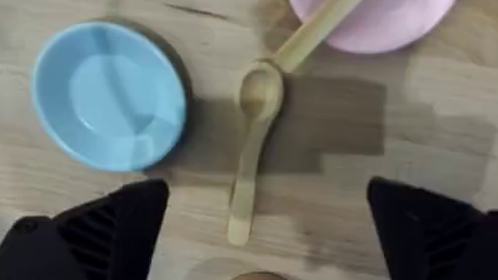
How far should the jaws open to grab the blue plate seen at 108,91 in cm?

7.8 centimetres

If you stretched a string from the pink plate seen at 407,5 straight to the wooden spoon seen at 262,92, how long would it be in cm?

7.9 centimetres

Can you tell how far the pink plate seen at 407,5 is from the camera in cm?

19.9 centimetres

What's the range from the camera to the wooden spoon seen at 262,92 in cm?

22.8 centimetres

